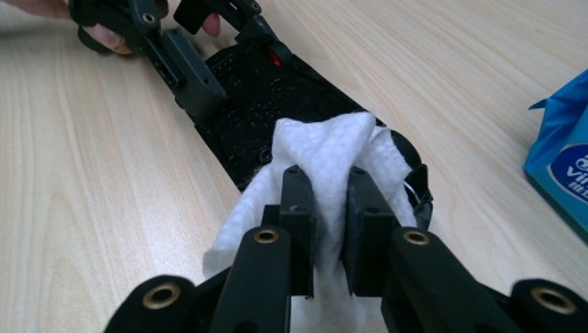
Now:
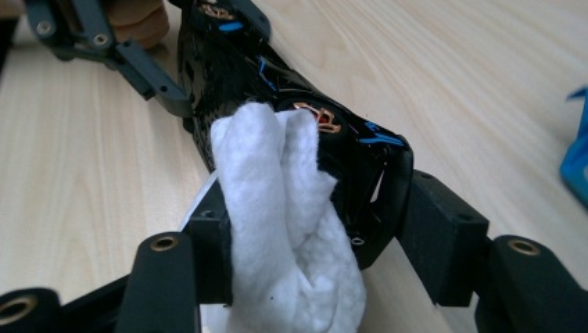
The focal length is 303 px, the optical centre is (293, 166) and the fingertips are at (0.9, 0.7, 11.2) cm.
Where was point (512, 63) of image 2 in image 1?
[475, 76]
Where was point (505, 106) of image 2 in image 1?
[474, 114]
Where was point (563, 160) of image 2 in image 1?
[526, 160]
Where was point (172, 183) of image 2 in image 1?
[169, 193]
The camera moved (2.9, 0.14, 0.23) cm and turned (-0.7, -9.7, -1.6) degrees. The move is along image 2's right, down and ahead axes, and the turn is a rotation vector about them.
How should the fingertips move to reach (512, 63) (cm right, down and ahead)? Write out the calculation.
Match in image 1: (475, 76)
Lens distortion: small
Corrected for the turn = (475, 76) rotated by (0.7, 9.7, 1.6) degrees = (558, 66)
Disparity in x = 558 − 512 = 46 px
Pixels from centre = 558 − 293 = 265 px
Depth = (focal length × move right − pixels from centre × move ahead) ÷ disparity = (303 × 2.9 − 265 × 0.23) ÷ 46 = (878.7 − 60.95) ÷ 46 = 817.75 ÷ 46 = 17.8 cm
Right of the camera = (x − centre x) × depth ÷ focal length = (512 − 293) × 17.8 ÷ 303 = 12.9 cm
Down from the camera = (y − centre y) × depth ÷ focal length = (63 − 166) × 17.8 ÷ 303 = -6.1 cm
From the fingertips = (right, down, depth) − fingertips = (12.9, -6.1, 17.8) − (0.9, 0.7, 11.2) = (12.0, -6.8, 6.6) cm
Would the fingertips close on that exact spot? no
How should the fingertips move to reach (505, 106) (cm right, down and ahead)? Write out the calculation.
Match in image 1: (474, 114)
Lens distortion: small
Corrected for the turn = (474, 114) rotated by (0.7, 9.7, 1.6) degrees = (555, 110)
Disparity in x = 555 − 505 = 50 px
Pixels from centre = 555 − 293 = 262 px
Depth = (focal length × move right − pixels from centre × move ahead) ÷ disparity = (303 × 2.9 − 262 × 0.23) ÷ 50 = (878.7 − 60.26) ÷ 50 = 818.44 ÷ 50 = 16.4 cm
Right of the camera = (x − centre x) × depth ÷ focal length = (505 − 293) × 16.4 ÷ 303 = 11.5 cm
Down from the camera = (y − centre y) × depth ÷ focal length = (106 − 166) × 16.4 ÷ 303 = -3.2 cm
From the fingertips = (right, down, depth) − fingertips = (11.5, -3.2, 16.4) − (0.9, 0.7, 11.2) = (10.6, -3.9, 5.2) cm
Would the fingertips close on that exact spot? no
